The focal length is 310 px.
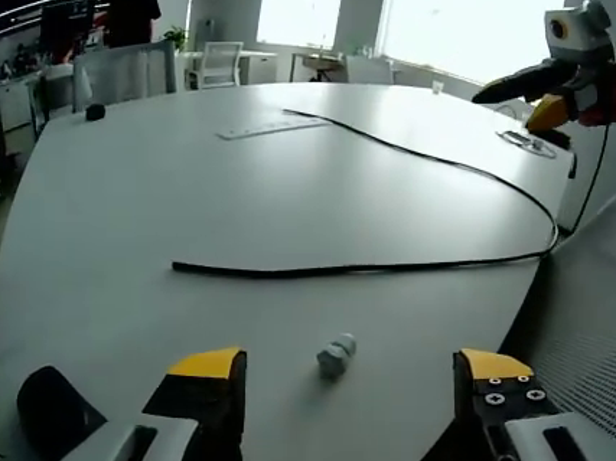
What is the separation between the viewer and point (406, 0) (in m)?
2.408

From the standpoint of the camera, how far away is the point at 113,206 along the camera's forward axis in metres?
0.359

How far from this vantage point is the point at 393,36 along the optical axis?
270.6cm

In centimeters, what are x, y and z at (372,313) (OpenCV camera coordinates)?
(5.7, 7.5, 26.2)

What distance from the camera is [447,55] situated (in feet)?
7.687

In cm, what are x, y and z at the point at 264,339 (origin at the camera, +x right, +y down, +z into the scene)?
(-3.6, 8.7, 23.2)

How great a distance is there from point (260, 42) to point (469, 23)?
3514mm

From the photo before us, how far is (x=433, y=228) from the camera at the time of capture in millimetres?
386

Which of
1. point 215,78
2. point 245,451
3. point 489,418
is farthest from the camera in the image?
point 215,78

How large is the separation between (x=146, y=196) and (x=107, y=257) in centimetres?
12.9

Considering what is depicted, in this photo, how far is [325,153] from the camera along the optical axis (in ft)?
1.855

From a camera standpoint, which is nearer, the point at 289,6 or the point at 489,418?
the point at 489,418

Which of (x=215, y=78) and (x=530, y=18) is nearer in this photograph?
(x=530, y=18)

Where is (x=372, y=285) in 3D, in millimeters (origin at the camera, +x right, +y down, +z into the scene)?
(63, 55, 290)

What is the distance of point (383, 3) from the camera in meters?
2.561

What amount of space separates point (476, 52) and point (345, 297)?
2.884 meters

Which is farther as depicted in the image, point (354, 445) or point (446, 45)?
point (446, 45)

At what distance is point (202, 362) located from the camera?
0.096 meters

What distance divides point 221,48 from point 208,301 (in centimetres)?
351.4

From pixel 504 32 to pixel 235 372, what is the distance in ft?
9.790

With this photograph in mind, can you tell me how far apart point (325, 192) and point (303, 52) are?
404.6 cm

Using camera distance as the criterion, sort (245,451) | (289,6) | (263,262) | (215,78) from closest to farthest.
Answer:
(245,451)
(263,262)
(215,78)
(289,6)

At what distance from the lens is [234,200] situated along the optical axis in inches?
15.71
